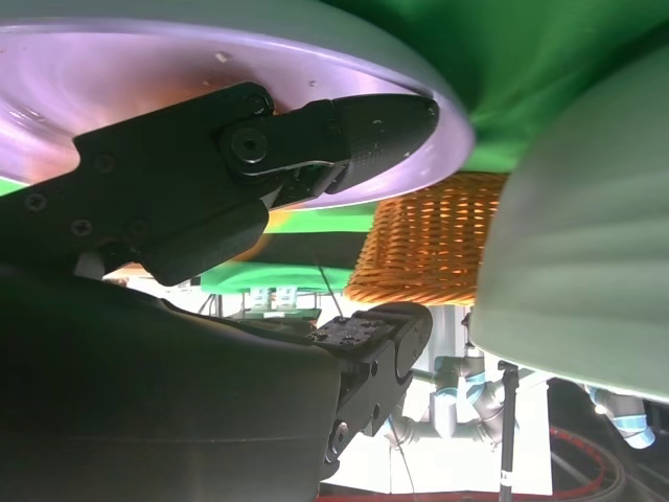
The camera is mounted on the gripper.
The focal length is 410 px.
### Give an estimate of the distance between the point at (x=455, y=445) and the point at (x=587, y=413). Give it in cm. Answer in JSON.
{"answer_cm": 431.4}

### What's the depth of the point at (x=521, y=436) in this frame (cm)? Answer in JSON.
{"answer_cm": 184.5}

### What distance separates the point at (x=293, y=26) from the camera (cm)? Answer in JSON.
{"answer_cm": 8.1}

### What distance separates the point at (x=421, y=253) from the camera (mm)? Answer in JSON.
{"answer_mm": 256}

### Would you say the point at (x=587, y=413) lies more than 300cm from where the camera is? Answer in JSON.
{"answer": true}

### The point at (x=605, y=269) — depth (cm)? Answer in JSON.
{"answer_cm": 9.0}

